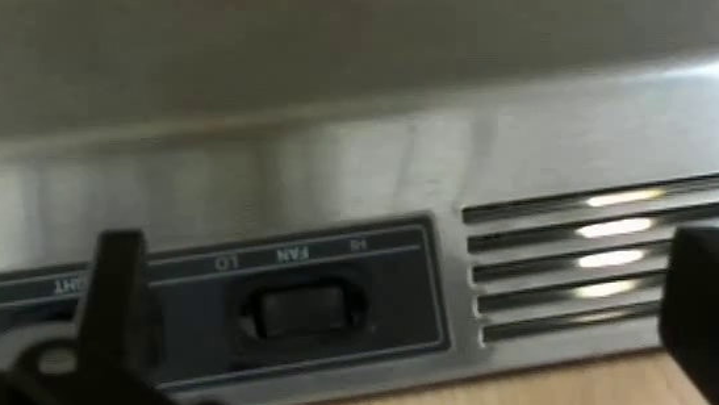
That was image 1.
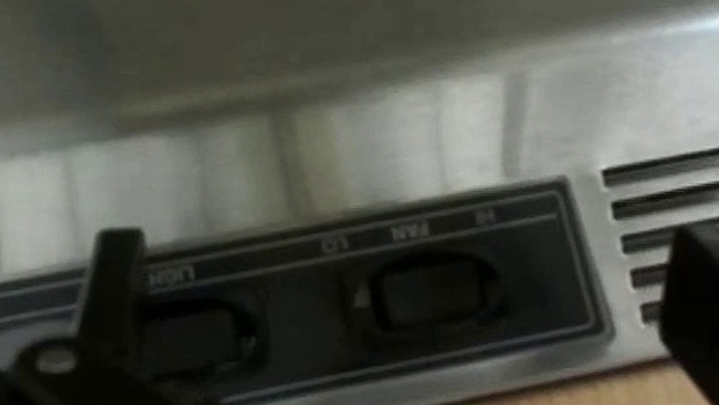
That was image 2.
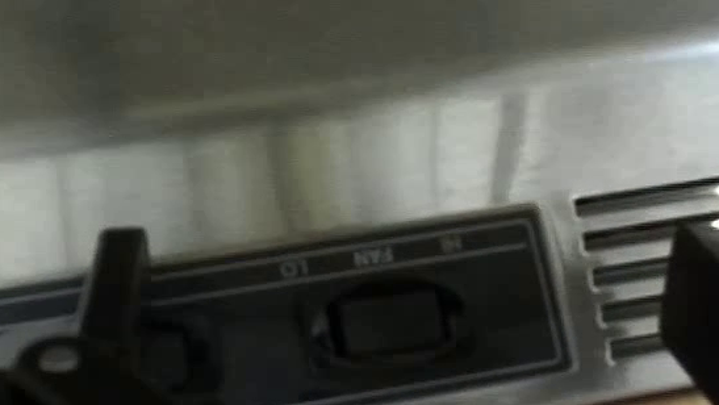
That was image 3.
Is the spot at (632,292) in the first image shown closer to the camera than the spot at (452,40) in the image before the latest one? no
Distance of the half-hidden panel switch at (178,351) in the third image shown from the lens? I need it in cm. 16.9 centimetres
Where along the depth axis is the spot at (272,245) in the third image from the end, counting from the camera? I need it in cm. 21.1 centimetres
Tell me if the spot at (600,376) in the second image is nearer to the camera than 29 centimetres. yes
